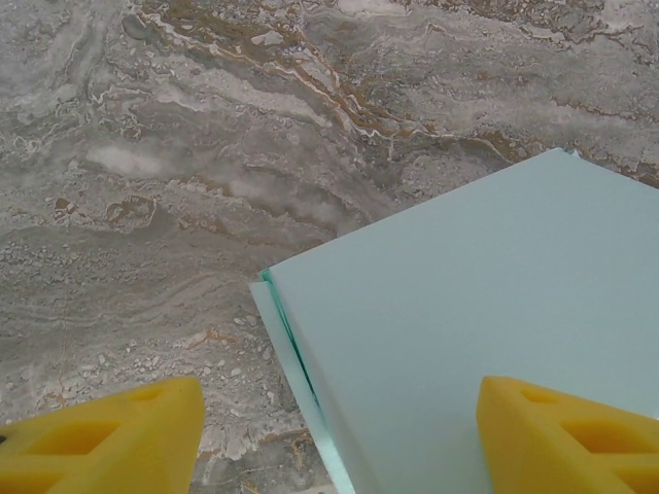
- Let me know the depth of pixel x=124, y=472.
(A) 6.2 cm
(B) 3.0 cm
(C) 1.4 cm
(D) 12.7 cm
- (A)
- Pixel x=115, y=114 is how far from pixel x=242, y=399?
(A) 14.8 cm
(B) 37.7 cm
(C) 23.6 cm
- (A)
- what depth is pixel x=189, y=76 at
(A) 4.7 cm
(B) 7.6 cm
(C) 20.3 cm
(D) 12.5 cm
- (C)
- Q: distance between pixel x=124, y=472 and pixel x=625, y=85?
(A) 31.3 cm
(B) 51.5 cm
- (A)
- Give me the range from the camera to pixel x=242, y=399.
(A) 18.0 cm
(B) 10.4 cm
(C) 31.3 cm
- (A)
